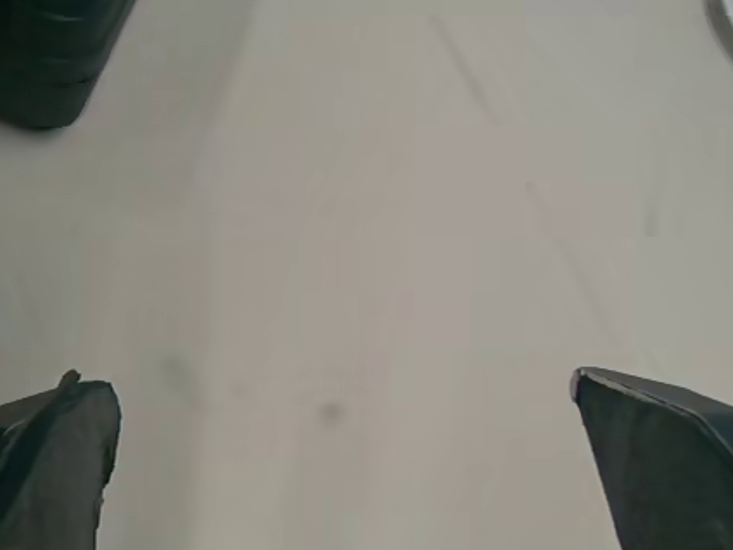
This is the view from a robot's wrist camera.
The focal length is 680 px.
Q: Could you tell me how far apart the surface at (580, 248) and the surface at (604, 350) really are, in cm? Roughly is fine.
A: approximately 5 centimeters
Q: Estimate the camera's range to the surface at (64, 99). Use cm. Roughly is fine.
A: approximately 18 centimeters
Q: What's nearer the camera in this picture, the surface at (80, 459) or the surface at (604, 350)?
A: the surface at (80, 459)
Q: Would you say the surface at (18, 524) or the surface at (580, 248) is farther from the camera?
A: the surface at (580, 248)
